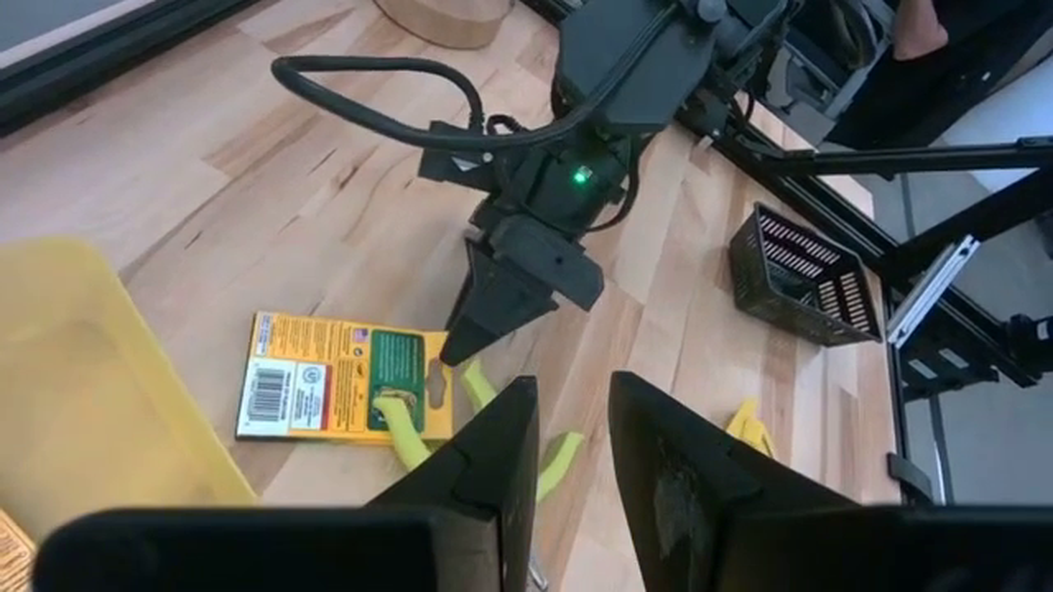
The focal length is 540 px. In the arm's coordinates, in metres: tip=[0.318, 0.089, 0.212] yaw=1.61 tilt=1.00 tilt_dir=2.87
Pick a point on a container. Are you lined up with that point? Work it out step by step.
Container: pixel (83, 395)
Going straight down, the gripper lands at: (366, 548)
Offset right in the picture ≈ -0.148 m
Offset up in the picture ≈ 0.057 m
Picture right, in the arm's axes = (cos(yaw), sin(yaw)) = (cos(1.61), sin(1.61)) = (-0.039, 0.999)
Picture up, in the arm's axes = (-sin(yaw), cos(yaw)) = (-0.999, -0.039)
Move = offset right · picture right + offset up · picture up = -0.148 · (-0.039, 0.999) + 0.057 · (-0.999, -0.039) = (-0.051, -0.150) m
Target = tip + move = (0.318, 0.089) + (-0.051, -0.150) = (0.267, -0.061) m
Length of the move = √((-0.051)² + (-0.150)²) = 0.158 m
Lined up (within 0.02 m)? 0.158 ≥ 0.02, so no
